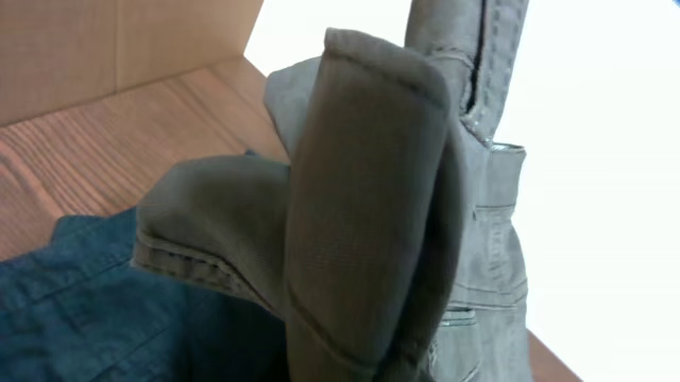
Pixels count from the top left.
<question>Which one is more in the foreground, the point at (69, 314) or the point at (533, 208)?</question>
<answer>The point at (69, 314).</answer>
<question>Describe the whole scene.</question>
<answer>Grey trousers with visible seams and pockets hang in front of the camera, with their legs close to the lens. Dark blue fabric lies at the lower left on a brown wood-grain surface. A brown panel is at the upper left, and a bright white area fills the right side of the background.</answer>
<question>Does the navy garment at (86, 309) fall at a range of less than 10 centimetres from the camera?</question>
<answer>Nope.</answer>
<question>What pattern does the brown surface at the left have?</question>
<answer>It has a wood-grain pattern of darker streaks.</answer>
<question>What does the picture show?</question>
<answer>It shows a close-up of grey trousers held up above a wood-grain surface, with dark blue fabric beside them.</answer>
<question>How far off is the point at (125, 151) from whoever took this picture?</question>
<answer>36.0 centimetres.</answer>
